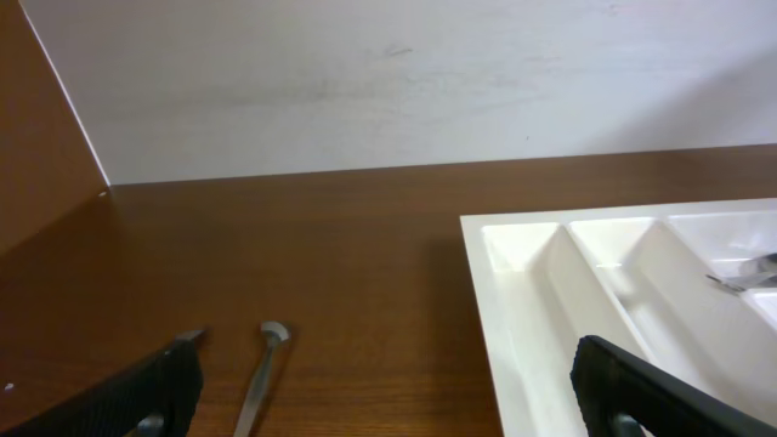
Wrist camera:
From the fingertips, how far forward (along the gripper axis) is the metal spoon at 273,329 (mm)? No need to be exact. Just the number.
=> 190
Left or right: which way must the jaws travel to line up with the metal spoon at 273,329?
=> left
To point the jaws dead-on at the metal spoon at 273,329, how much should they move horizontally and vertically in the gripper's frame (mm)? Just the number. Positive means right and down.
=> [-100, 161]
